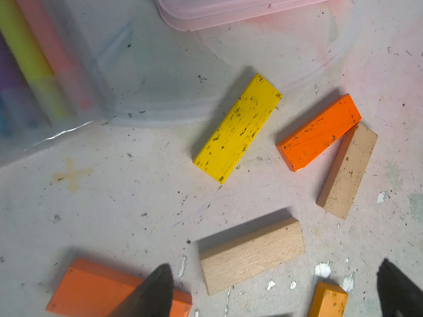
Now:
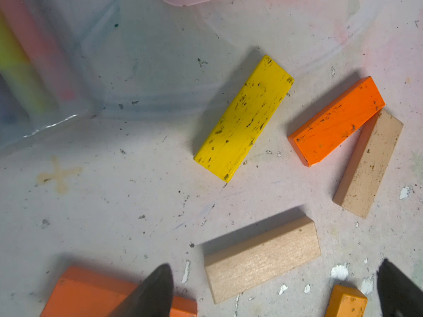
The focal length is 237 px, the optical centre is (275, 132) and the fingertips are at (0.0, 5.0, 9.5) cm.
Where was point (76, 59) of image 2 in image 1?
[93, 74]
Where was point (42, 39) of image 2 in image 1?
[66, 56]
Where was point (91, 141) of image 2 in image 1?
[102, 145]
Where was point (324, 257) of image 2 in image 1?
[309, 256]
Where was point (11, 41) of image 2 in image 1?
[40, 58]
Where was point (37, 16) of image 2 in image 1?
[63, 37]
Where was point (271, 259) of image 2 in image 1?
[260, 255]
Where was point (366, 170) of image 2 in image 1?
[345, 175]
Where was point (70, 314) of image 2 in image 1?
[76, 301]
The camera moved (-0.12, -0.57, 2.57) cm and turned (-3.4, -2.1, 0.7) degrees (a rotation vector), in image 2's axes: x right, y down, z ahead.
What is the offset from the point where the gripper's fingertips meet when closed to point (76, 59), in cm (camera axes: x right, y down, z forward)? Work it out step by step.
Match in image 1: (93, 74)
Lens distortion: small
With the camera's turn undone = (93, 74) rotated by (3.4, 2.1, -0.7) degrees = (103, 63)
Shift in x = 103 - 76 = 27 px
Pixels from centre = 103 - 275 = -172 px
Depth = (focal length * move right - pixels from centre * move ahead) / shift = (237 * (-0.12) - (-172) * 2.57) / 27 = (-28.44 - (-442.04)) / 27 = 413.6 / 27 = 15.3 cm
Right of the camera: about -12.8 cm
Down from the camera: about -4.4 cm
Offset = (right, down, depth) - fingertips = (-12.8, -4.4, 15.3) - (0.0, 5.0, 9.5) = (-12.8, -9.4, 5.8) cm
Between the fingers? no
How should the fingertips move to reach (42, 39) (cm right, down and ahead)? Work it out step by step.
Match in image 1: (66, 56)
Lens distortion: small
With the camera's turn undone = (66, 56) rotated by (3.4, 2.1, -0.7) degrees = (76, 45)
Shift in x = 76 - 42 = 34 px
Pixels from centre = 76 - 275 = -199 px
Depth = (focal length * move right - pixels from centre * move ahead) / shift = (237 * (-0.12) - (-199) * 2.57) / 34 = (-28.44 - (-511.43)) / 34 = 482.99 / 34 = 14.2 cm
Right of the camera: about -13.9 cm
Down from the camera: about -5.3 cm
Offset = (right, down, depth) - fingertips = (-13.9, -5.3, 14.2) - (0.0, 5.0, 9.5) = (-13.9, -10.3, 4.7) cm
Between the fingers? no
